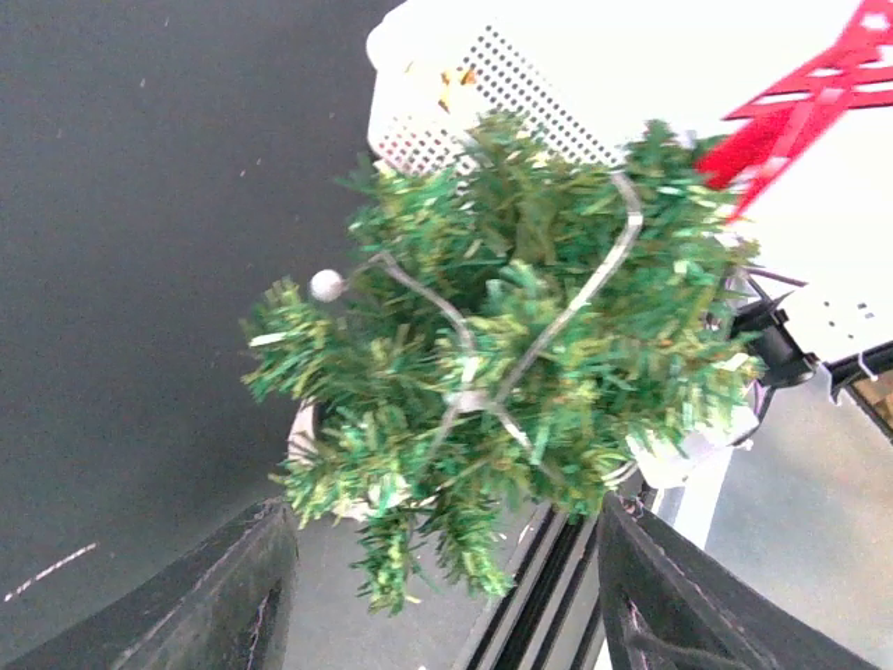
### In the OpenGL convention, where the camera looks down the negative z axis, which object has the more negative z value, the white bulb or the tree?
the white bulb

### In a sideways sweep starting at the far right edge of the camera view, does the gripper line up with the white bulb after or before its current spot?
after

### Sorting items by how far they are from the camera, closest first, does the white bulb come after the tree?
yes

